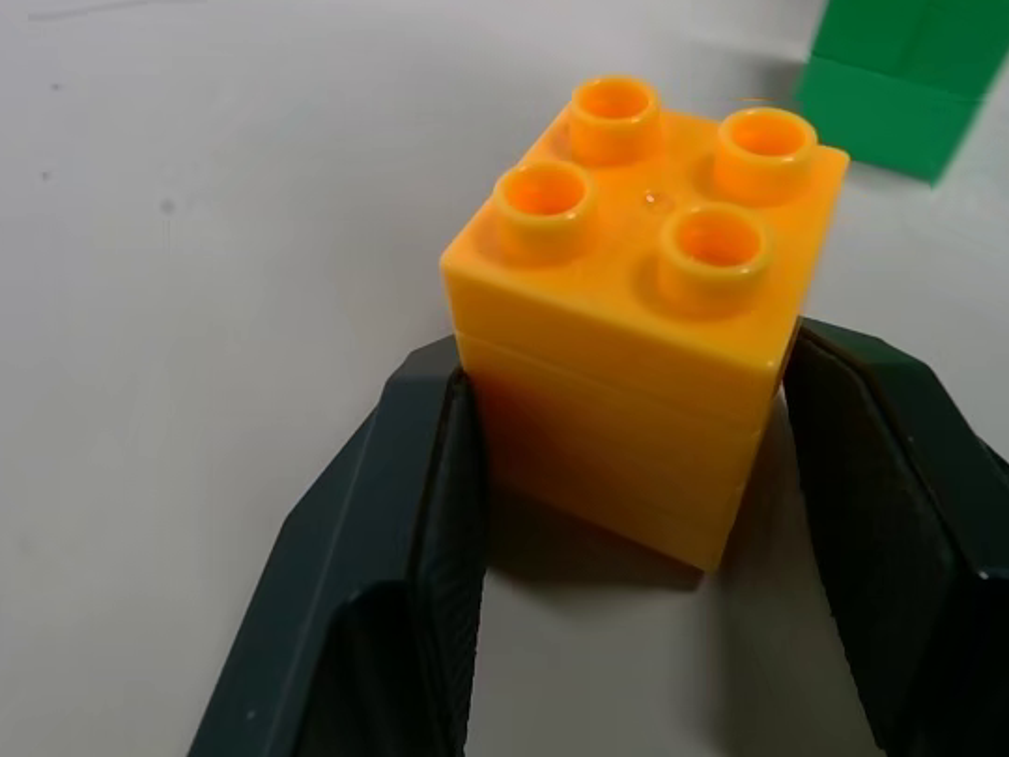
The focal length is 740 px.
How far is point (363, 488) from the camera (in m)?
0.066
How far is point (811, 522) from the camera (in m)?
0.086
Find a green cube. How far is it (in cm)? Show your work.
Position in the image: (897, 124)
Endpoints: (797, 96), (958, 142)
Span in the image = sqrt((958 - 797)**2 + (142 - 96)**2) = 167 px
Real span ~ 3.0 cm
Depth = focal length * real span / span in the image = 740 * 3.0 / 167 = 13.3 cm
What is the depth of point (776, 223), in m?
0.079
